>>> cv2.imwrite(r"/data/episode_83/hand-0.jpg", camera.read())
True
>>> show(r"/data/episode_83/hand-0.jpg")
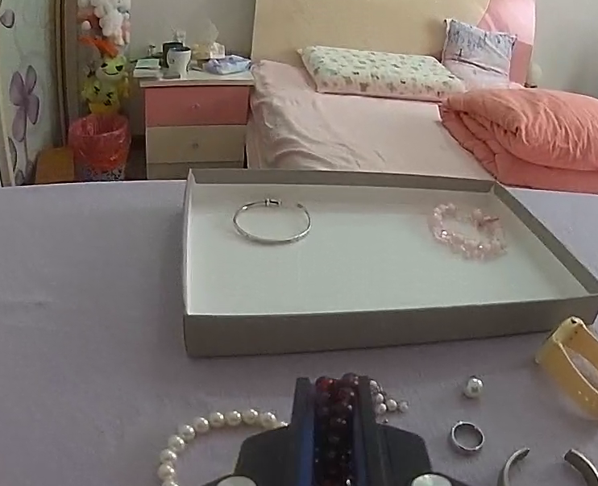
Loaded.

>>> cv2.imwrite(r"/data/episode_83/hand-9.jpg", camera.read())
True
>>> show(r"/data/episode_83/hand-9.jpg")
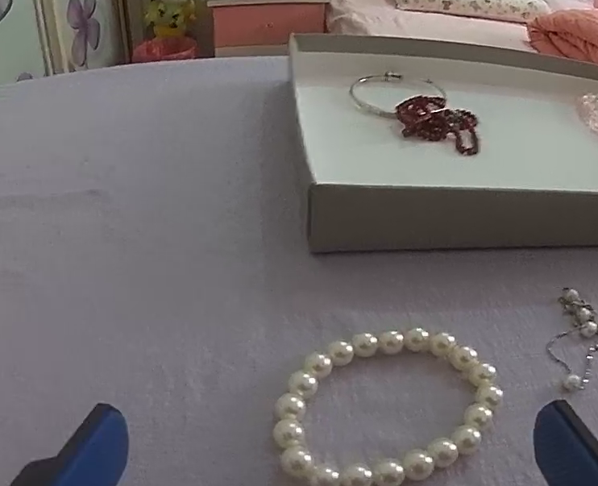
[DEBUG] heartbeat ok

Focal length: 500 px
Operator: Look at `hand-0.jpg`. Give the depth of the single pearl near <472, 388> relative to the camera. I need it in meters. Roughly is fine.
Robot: 0.3 meters
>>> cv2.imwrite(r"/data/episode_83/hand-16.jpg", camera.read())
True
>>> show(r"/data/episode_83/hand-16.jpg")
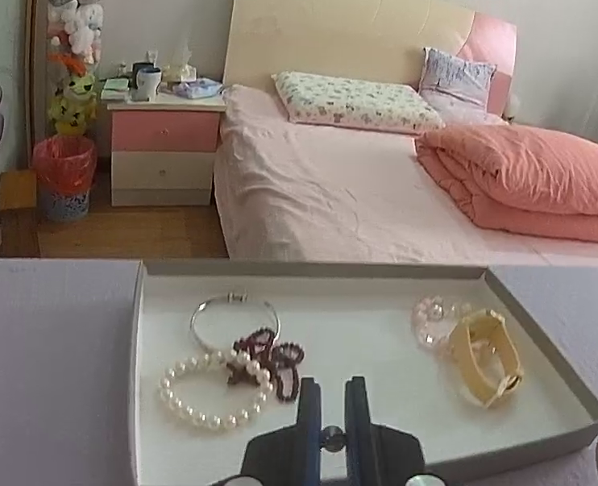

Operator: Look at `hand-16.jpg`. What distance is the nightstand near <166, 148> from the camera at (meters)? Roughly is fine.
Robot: 1.9 meters
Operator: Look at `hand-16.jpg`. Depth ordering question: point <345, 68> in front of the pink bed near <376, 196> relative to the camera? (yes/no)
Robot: No
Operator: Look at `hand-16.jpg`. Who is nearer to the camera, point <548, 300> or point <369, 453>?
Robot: Point <369, 453>
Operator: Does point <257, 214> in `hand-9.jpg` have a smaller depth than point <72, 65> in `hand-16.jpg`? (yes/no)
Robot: Yes
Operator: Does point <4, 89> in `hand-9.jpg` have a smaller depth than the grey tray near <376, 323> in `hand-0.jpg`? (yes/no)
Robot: No
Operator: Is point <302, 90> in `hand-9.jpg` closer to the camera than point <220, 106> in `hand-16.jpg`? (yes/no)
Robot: Yes
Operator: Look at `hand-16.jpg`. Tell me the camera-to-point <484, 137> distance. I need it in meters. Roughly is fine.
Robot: 1.4 meters
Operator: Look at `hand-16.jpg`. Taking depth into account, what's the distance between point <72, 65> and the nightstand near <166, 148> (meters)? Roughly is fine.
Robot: 0.5 meters
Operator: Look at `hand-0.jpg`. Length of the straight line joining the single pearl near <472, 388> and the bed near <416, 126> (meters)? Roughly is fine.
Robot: 1.5 meters
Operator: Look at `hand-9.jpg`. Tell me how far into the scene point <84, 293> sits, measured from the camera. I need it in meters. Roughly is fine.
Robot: 0.2 meters
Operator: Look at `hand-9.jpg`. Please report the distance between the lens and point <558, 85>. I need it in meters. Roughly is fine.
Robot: 0.4 meters
